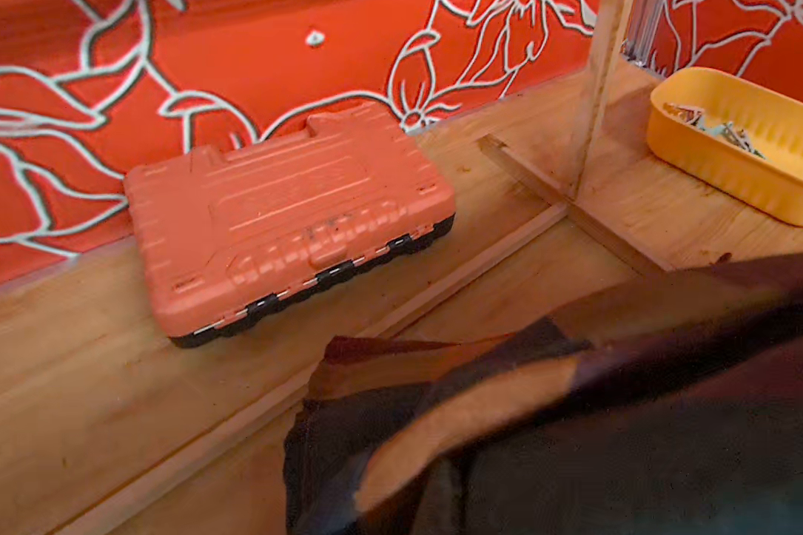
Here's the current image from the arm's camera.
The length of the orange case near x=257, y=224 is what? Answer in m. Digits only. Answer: 0.262
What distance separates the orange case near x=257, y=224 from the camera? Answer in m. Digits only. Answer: 0.433
